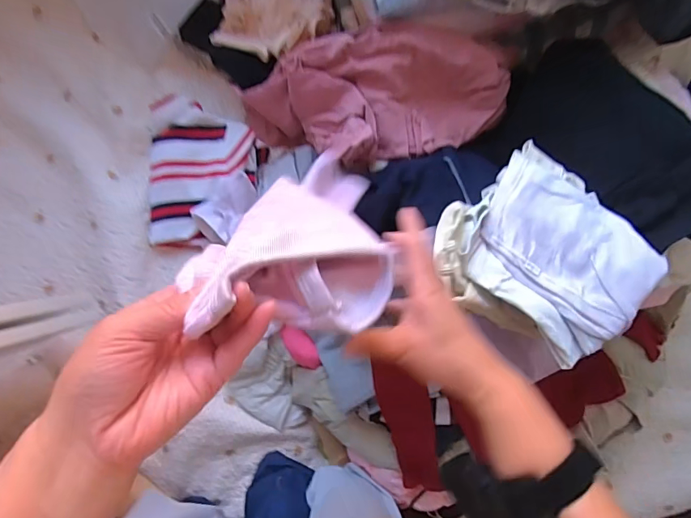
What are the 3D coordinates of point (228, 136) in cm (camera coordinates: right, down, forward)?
(-21.0, -22.1, 82.2)

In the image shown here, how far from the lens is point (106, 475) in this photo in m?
0.225

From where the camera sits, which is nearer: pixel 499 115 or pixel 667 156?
pixel 667 156

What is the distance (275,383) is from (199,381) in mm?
651

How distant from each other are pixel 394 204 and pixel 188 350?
446 mm

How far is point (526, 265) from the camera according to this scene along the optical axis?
56.3 centimetres

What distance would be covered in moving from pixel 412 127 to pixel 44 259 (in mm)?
719

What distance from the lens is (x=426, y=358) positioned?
0.325 m

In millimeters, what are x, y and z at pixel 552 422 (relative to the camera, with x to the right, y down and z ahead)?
(143, 113, 315)

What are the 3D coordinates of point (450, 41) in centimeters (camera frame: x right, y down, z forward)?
(16.1, -33.3, 69.9)

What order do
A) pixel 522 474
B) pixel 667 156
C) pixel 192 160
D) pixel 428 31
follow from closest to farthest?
pixel 522 474 → pixel 667 156 → pixel 428 31 → pixel 192 160

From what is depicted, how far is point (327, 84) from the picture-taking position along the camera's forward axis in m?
0.724

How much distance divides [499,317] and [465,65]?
0.387 m

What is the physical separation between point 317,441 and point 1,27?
0.984 metres

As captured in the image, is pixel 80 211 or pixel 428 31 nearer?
pixel 428 31

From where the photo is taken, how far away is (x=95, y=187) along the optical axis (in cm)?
84.6

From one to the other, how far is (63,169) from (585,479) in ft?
3.037

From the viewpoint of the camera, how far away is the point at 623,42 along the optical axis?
34.67 inches

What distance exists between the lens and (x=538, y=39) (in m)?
0.793

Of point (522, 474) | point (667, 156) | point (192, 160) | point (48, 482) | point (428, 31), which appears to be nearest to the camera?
point (48, 482)

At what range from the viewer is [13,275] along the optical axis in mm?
856

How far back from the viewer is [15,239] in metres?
0.856

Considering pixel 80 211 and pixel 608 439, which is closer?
pixel 608 439
